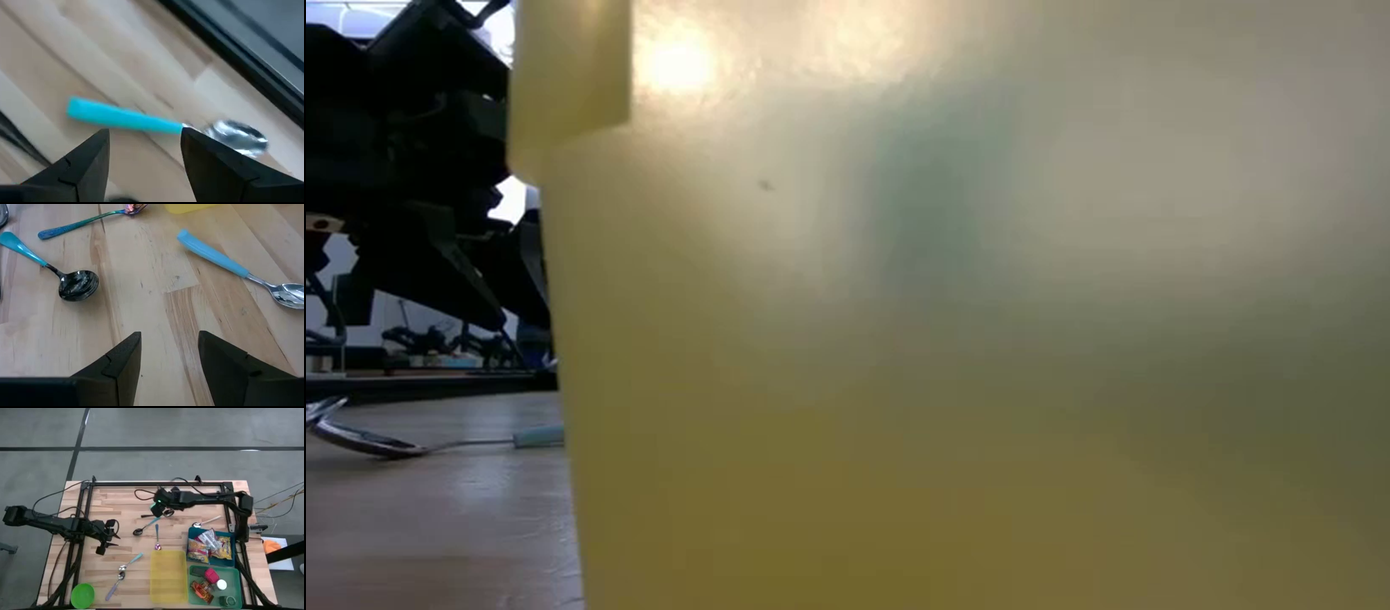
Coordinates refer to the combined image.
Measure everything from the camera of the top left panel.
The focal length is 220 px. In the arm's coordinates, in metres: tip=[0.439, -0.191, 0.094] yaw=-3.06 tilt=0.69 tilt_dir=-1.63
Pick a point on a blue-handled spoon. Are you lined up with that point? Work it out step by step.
Blue-handled spoon: pixel (124, 116)
Going straight down, the gripper lands at: (128, 157)
Gap right in the image ≈ -0.005 m
Gap up in the image ≈ 0.035 m
Image right, in the arm's axes = (cos(yaw), sin(yaw)) = (cos(-3.06), sin(-3.06)) = (-0.997, -0.082)
Image up, in the arm's axes = (-sin(yaw), cos(yaw)) = (0.082, -0.997)
Move = gap right × image right + gap up × image up = -0.005 × (-0.997, -0.082) + 0.035 × (0.082, -0.997) = (0.008, -0.034) m
New position = tip + move = (0.439, -0.191) + (0.008, -0.034) = (0.447, -0.225) m
Distance to move = √(0.008² + (-0.034)²) = 0.035 m
Lined up (within 0.02 m)? 0.035 ≥ 0.02, so no
